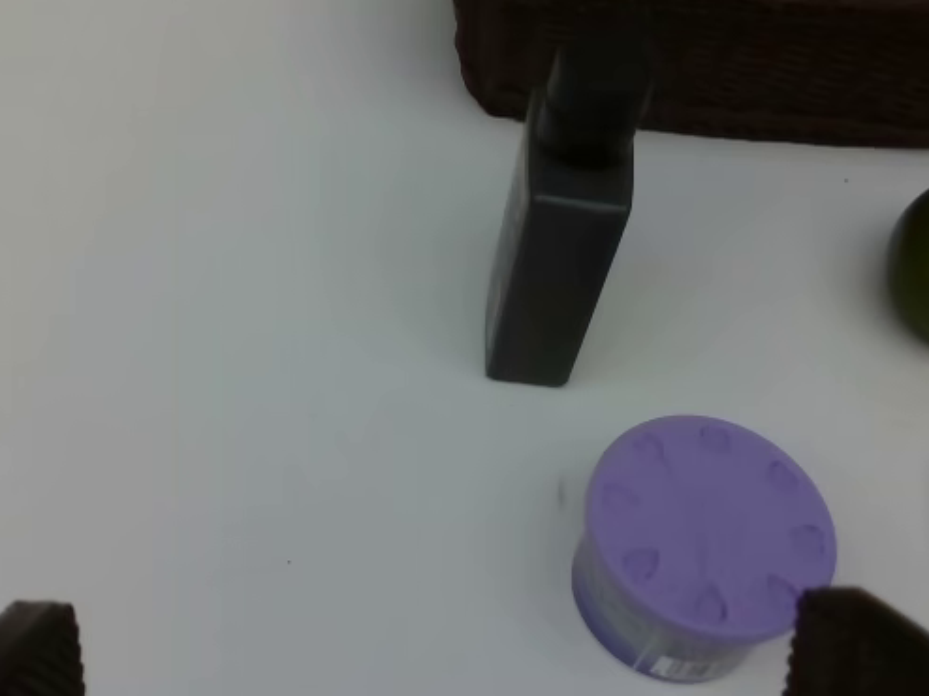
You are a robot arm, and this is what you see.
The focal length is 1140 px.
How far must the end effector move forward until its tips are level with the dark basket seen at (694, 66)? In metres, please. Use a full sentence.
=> The gripper's remaining advance to be level with the dark basket seen at (694, 66) is 0.389 metres.
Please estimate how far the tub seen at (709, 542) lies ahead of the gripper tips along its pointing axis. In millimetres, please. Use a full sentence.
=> Projected onto the approach axis, the distance from the fingertips to the tub seen at (709, 542) comes to 194 millimetres.
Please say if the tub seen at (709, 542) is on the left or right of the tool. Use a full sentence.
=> In the photo, the tub seen at (709, 542) is found to the right of the gripper.
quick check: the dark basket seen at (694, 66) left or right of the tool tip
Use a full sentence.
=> Horizontally, the dark basket seen at (694, 66) is offset from the gripper to the right.
